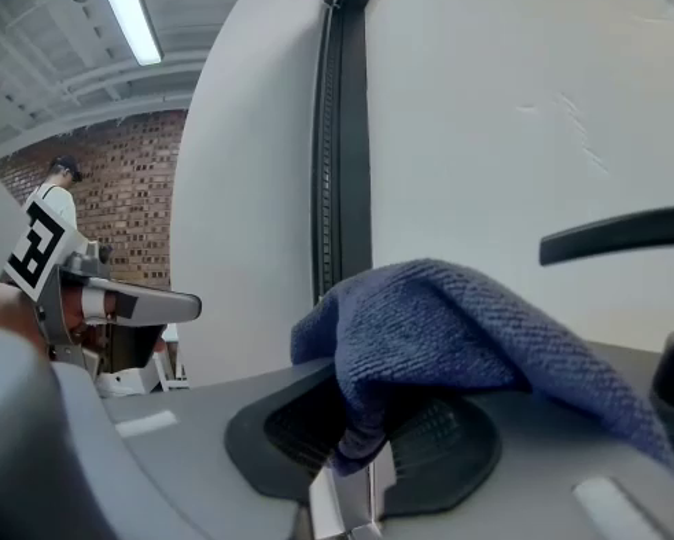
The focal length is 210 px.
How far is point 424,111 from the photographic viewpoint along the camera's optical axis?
18.1cm

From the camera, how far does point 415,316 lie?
0.072 metres

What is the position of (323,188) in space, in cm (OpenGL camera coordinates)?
(-2.4, 13.0, -32.1)

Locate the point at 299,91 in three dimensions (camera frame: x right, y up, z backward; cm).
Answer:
(-9.9, 40.9, -39.0)

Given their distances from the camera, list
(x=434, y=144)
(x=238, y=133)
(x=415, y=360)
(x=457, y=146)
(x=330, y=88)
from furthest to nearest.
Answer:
(x=238, y=133), (x=330, y=88), (x=434, y=144), (x=457, y=146), (x=415, y=360)

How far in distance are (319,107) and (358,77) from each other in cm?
11.3

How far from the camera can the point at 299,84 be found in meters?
0.389

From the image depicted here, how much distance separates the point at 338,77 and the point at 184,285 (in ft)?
1.616

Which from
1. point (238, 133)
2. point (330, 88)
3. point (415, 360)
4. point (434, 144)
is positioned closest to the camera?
point (415, 360)

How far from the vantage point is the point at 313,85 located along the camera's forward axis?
1.287 ft

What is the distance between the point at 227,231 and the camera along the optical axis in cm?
37.5

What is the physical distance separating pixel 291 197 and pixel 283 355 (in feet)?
1.041

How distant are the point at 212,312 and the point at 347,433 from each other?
0.367 meters

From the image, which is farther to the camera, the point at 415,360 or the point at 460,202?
the point at 460,202

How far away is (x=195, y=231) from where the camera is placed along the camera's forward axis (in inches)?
14.16

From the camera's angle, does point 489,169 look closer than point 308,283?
Yes

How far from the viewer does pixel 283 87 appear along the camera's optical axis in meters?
0.381

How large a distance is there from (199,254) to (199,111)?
305 millimetres

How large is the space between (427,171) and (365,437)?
0.231 m

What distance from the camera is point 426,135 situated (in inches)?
7.26

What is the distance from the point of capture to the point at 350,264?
0.339 metres

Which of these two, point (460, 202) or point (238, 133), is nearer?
point (460, 202)

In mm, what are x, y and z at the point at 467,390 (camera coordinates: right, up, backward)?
(49, -48, -64)
